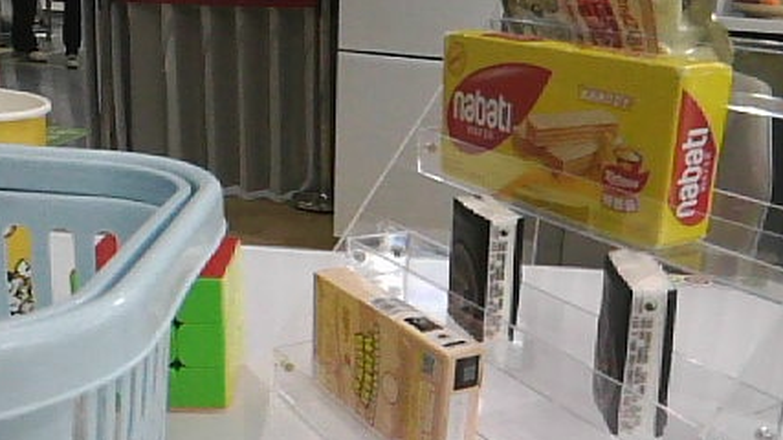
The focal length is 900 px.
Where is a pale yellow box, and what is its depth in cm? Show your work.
Position in the image: (595, 134)
Endpoints: (568, 219), (590, 47)
Size in the image = √((590 − 568)² + (219 − 47)²) = 173 px
True size ≈ 9.2 cm
Distance = focal length × true size ÷ size in the image = 900 × 9.2 ÷ 173 = 47.9 cm
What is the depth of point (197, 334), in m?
0.556
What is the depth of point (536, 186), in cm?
52.4
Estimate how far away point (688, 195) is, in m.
0.454
